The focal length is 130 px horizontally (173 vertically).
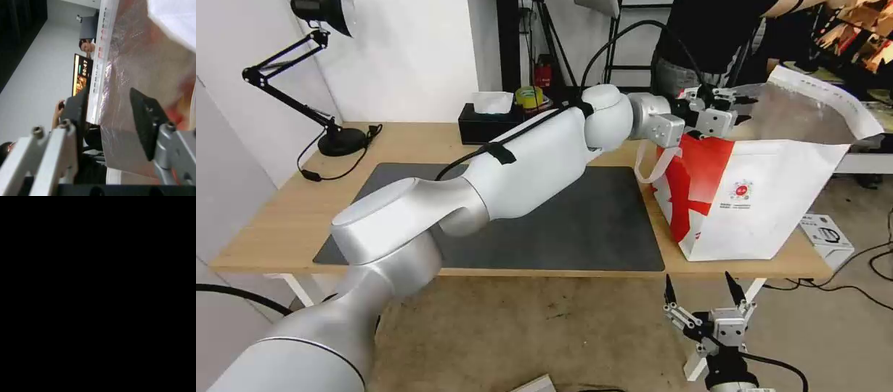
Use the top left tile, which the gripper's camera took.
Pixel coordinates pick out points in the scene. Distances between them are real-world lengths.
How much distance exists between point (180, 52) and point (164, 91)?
8.0 cm

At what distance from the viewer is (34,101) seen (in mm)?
3221

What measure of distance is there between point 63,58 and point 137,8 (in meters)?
3.914

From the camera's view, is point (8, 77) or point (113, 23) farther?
point (8, 77)

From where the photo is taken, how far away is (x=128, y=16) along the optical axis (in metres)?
0.290

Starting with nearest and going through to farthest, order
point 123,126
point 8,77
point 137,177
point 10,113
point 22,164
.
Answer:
point 22,164
point 137,177
point 123,126
point 10,113
point 8,77

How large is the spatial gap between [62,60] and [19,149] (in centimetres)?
408.3

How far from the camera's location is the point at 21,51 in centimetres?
394.1

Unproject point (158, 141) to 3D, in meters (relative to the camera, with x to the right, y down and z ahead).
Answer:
(0.041, 0.022, 0.089)

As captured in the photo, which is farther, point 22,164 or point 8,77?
point 8,77

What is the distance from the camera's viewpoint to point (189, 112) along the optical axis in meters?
0.351

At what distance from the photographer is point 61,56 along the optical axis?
3.994m

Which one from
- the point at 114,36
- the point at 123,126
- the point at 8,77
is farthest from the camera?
the point at 8,77

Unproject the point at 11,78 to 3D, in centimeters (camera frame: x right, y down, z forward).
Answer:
(-226.7, -39.2, 347.8)

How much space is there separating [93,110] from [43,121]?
285.6cm

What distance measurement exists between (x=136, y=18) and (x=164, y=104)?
18.7cm

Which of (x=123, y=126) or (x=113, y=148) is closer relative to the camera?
(x=113, y=148)

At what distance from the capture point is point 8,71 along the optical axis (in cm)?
345.9

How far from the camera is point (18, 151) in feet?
0.221

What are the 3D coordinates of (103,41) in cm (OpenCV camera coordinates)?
(1.5, -10.5, 32.8)

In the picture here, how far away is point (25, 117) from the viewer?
2.989 metres

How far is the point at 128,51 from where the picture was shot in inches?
13.10
